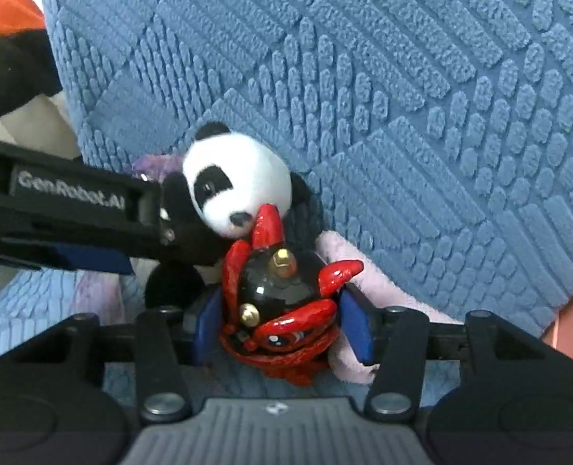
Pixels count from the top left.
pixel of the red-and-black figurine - column 277, row 294
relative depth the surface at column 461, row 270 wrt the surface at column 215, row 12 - 0.023 m.
